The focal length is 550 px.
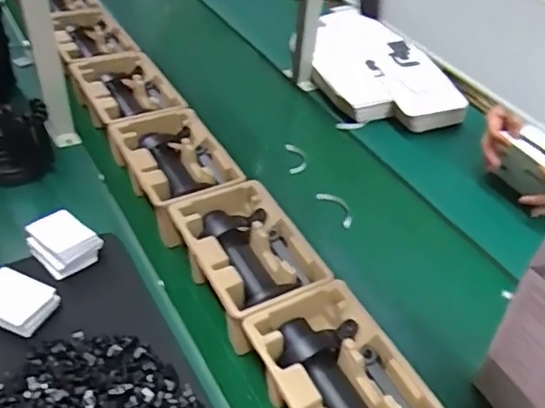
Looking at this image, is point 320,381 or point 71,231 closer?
point 320,381

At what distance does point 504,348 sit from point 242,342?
0.34 m

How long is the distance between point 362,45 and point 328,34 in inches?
3.80

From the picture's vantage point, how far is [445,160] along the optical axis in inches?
51.34

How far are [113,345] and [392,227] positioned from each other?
90.6cm

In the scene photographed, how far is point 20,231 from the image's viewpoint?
89.6cm

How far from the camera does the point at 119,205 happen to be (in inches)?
41.82

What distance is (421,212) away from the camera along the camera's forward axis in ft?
4.65

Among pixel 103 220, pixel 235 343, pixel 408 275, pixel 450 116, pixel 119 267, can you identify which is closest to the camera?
pixel 235 343

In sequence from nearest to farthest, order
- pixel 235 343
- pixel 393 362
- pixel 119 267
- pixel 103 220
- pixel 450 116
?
1. pixel 393 362
2. pixel 235 343
3. pixel 119 267
4. pixel 103 220
5. pixel 450 116

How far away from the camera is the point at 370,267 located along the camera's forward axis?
4.856 ft

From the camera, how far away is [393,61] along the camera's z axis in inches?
51.72

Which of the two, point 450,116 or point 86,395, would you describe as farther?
point 450,116

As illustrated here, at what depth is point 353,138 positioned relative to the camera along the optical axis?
1.31 meters

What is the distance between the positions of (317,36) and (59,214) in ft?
2.56

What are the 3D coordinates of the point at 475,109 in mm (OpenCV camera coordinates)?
(459, -214, 1219)

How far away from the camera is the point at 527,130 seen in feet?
3.47

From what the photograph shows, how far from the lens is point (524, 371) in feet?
2.10

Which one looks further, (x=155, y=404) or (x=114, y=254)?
(x=114, y=254)

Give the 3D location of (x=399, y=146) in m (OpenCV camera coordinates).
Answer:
(0.302, -0.138, 1.294)

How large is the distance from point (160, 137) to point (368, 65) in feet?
2.00

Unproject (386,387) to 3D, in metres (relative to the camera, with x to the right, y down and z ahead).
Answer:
(0.136, 0.219, 0.650)

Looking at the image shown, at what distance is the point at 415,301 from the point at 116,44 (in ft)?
3.16
